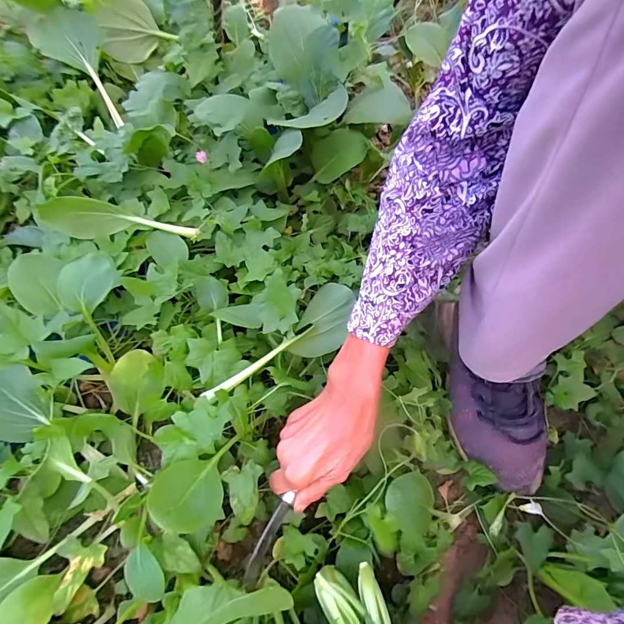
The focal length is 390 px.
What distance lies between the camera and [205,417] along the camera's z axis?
33.1cm

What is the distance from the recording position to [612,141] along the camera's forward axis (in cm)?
15.4

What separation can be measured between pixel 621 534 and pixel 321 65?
1.720 ft

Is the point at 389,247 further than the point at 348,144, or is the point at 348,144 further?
the point at 348,144

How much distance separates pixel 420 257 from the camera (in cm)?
29.9

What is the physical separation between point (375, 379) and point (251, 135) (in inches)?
12.34

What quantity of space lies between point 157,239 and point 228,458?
236 millimetres

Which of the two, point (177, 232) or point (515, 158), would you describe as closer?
point (515, 158)

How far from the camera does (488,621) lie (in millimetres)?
370

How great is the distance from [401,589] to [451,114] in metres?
0.408

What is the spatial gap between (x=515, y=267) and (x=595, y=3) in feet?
0.436

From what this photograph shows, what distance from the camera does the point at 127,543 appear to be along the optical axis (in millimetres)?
338

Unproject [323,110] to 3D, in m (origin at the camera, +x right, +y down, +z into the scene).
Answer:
(0.013, -0.206, 0.395)

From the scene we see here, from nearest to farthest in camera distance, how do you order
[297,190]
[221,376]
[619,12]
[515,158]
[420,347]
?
[619,12] → [515,158] → [221,376] → [420,347] → [297,190]

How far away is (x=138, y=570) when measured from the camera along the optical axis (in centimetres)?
31.3

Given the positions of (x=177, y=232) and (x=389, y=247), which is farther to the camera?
(x=177, y=232)

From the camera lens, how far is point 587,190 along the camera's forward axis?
172 mm

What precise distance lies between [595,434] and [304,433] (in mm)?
325

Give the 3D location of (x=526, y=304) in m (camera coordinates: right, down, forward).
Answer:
(0.135, -0.005, 0.239)

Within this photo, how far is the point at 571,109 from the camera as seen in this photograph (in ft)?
0.550

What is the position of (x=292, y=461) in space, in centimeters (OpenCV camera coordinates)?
(-1.5, 12.0, 31.7)

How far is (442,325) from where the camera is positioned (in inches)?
18.30

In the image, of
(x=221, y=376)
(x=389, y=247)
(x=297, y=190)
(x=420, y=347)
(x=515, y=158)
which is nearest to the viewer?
(x=515, y=158)
